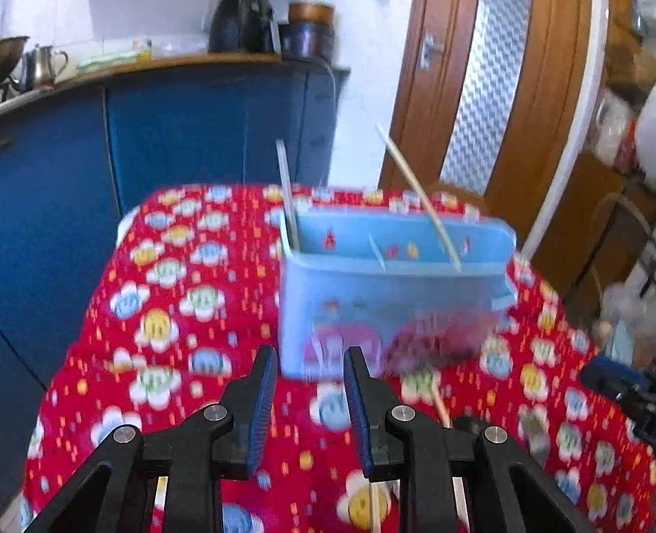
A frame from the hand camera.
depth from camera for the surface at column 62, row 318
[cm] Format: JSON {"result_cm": 47.4}
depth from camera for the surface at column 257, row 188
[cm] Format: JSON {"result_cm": 45.8}
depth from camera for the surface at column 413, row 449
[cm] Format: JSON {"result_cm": 6.2}
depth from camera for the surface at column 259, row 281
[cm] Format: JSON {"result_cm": 29.4}
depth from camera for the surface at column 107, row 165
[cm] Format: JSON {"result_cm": 48.4}
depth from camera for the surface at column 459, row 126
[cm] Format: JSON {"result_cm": 127.6}
